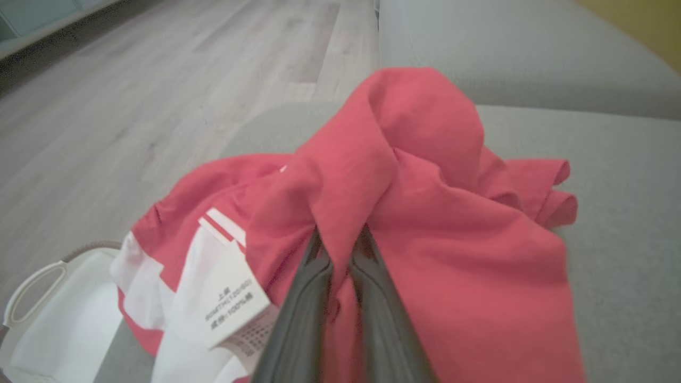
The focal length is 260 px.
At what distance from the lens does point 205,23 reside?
1.635 m

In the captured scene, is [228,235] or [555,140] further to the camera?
[555,140]

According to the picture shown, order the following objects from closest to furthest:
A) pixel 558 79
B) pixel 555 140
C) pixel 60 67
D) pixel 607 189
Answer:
pixel 607 189
pixel 555 140
pixel 558 79
pixel 60 67

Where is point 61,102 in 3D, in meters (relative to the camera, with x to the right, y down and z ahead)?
(-1.231, -0.447, 1.074)

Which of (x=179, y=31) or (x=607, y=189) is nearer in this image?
(x=607, y=189)

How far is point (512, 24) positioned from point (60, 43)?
2473 millimetres

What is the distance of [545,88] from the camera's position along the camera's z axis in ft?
1.427

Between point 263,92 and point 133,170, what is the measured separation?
0.560 meters

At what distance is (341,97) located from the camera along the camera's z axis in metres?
1.029

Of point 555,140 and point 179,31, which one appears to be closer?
point 555,140

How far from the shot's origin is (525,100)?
0.445 m

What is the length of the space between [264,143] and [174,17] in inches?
86.40

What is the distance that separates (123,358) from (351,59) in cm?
135.8

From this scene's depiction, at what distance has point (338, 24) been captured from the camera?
5.120 feet

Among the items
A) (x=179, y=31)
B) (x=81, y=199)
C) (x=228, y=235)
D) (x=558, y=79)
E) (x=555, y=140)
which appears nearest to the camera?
(x=228, y=235)

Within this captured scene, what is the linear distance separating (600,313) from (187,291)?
9.89 inches

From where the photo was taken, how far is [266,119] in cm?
34.0

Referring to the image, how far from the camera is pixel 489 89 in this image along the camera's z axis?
44.3cm

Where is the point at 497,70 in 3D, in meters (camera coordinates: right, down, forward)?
(0.271, -0.231, 0.441)

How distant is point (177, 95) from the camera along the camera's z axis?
1.071 metres

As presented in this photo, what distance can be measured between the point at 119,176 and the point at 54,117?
1.991 feet

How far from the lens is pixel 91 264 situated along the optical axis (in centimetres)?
45.4

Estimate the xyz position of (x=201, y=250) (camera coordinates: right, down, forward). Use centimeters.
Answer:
(-9.1, 3.0, 16.8)
